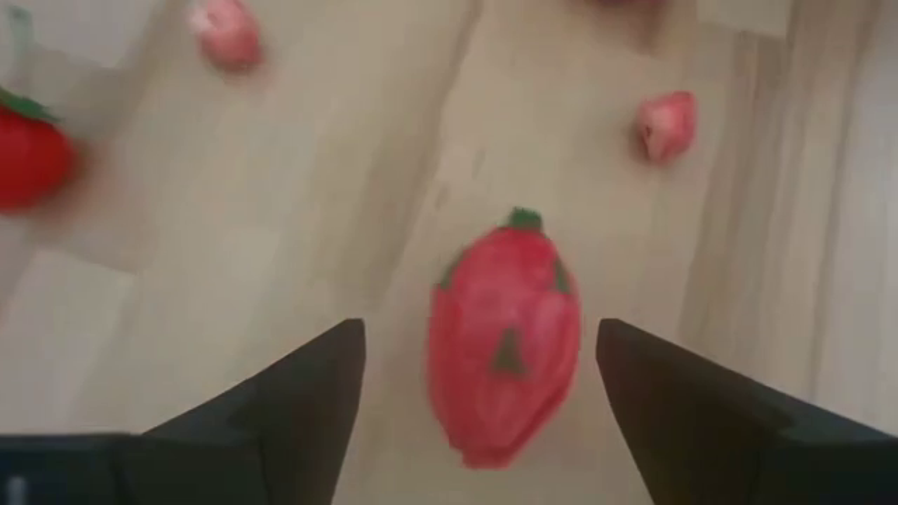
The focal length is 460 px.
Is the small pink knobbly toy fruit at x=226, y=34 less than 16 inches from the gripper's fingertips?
Yes.
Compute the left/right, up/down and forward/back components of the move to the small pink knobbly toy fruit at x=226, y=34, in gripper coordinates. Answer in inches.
3.8 left, then 2.9 up, then 4.0 forward
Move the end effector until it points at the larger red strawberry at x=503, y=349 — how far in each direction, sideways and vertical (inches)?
0.2 right, then 0.4 down
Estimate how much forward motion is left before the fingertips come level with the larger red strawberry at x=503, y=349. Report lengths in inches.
0.4
